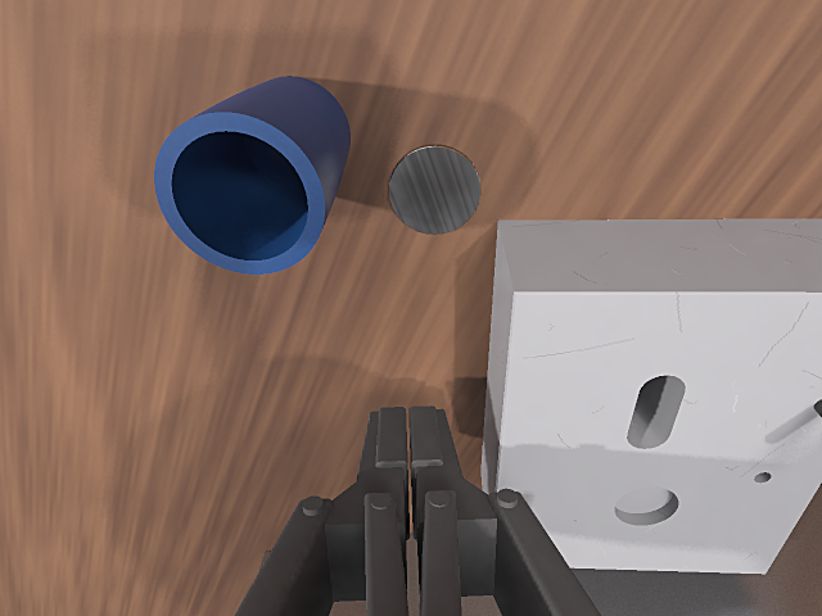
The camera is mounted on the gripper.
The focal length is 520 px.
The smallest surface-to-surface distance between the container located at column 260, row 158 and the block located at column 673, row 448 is 42mm.
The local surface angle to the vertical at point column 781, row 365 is 90°.
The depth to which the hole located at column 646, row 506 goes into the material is 4mm.
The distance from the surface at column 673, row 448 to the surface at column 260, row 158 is 128mm.
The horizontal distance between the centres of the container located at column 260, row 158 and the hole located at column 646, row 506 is 134mm.
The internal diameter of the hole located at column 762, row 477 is 4mm.
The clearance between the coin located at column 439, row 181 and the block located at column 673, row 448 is 7mm.
